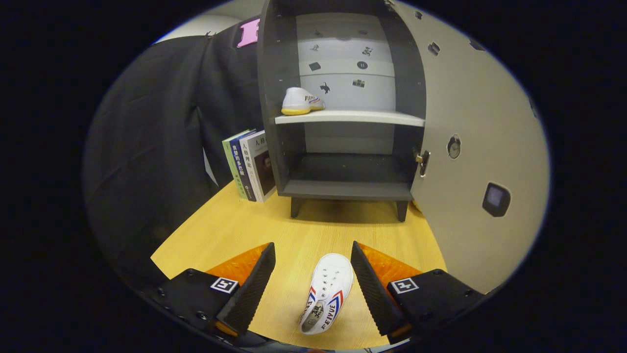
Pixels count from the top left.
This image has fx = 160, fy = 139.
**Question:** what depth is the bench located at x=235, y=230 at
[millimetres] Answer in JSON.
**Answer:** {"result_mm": 233}

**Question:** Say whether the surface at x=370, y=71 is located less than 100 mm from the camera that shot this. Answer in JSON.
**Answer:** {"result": false}

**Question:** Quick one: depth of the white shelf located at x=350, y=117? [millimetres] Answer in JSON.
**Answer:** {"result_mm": 160}

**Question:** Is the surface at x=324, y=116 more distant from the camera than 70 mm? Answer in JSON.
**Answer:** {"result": true}

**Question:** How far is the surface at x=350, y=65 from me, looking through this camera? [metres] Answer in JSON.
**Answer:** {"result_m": 0.218}

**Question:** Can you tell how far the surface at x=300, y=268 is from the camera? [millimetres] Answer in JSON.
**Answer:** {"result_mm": 173}

